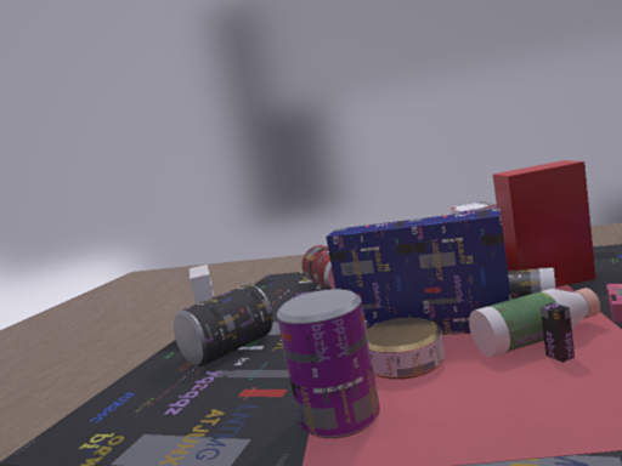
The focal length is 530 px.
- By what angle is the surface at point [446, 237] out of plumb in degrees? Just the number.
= 0
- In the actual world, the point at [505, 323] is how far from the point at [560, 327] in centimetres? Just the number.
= 5
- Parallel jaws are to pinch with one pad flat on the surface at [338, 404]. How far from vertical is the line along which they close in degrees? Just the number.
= 90
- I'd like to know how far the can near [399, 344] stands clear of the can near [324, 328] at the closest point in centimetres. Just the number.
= 4
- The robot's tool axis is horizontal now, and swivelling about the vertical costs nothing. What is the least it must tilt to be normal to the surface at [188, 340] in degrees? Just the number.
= 0
